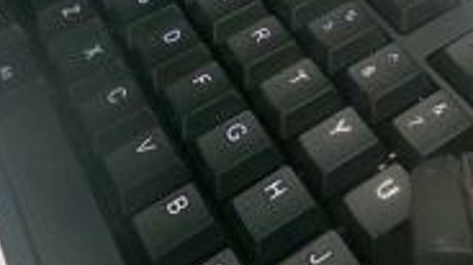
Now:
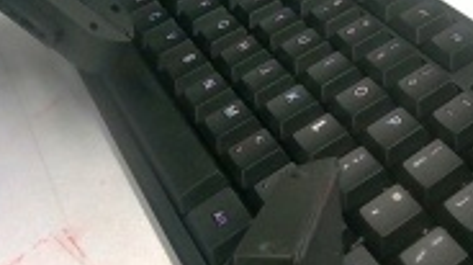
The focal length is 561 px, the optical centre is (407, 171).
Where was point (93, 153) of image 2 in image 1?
out of view
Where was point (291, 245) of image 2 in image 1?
on the gripper
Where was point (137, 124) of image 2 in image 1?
out of view
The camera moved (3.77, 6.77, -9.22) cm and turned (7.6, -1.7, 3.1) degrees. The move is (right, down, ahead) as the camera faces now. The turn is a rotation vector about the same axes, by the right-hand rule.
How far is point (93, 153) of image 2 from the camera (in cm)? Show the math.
In image 1: out of view, so can't triangulate
Estimated depth ≈ 21.2 cm
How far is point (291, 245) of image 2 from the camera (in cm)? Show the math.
In image 1: it moves with the camera, so can't triangulate
Estimated depth ≈ 7.4 cm
